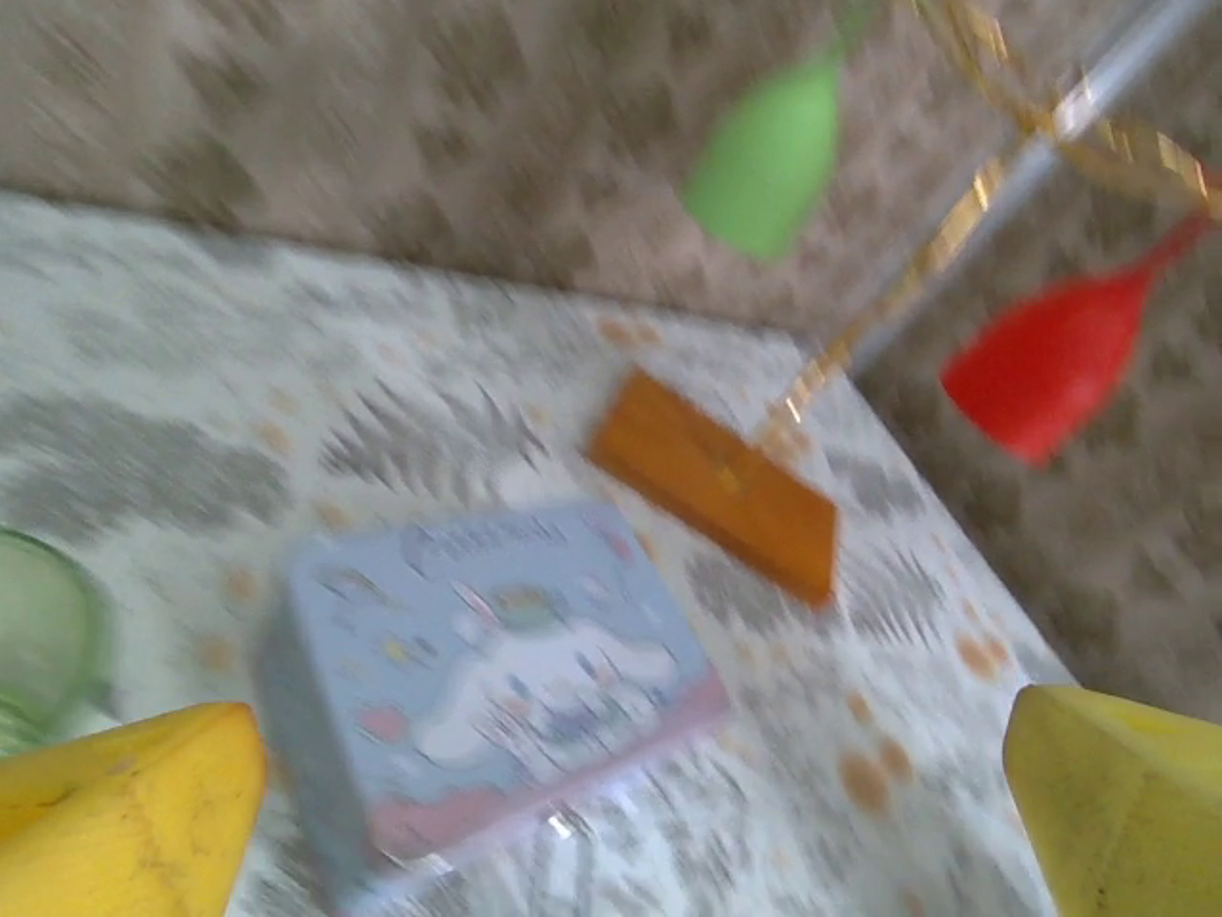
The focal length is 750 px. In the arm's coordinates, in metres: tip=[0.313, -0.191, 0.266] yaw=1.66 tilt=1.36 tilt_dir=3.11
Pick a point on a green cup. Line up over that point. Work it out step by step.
Green cup: pixel (35, 652)
Going straight down, the gripper lands: below the image
Gap right in the image ≈ -0.105 m
Gap up in the image ≈ 0.082 m
Image right, in the arm's axes = (cos(yaw), sin(yaw)) = (cos(1.66), sin(1.66)) = (-0.089, 0.996)
Image up, in the arm's axes = (-sin(yaw), cos(yaw)) = (-0.996, -0.089)
Move = gap right · image right + gap up · image up = -0.105 · (-0.089, 0.996) + 0.082 · (-0.996, -0.089) = (-0.072, -0.112) m
Goal = tip + move = (0.313, -0.191) + (-0.072, -0.112) = (0.241, -0.303) m
Distance to move = √((-0.072)² + (-0.112)²) = 0.133 m
Lined up before the move (within 0.02 m)? 0.133 ≥ 0.02, so no
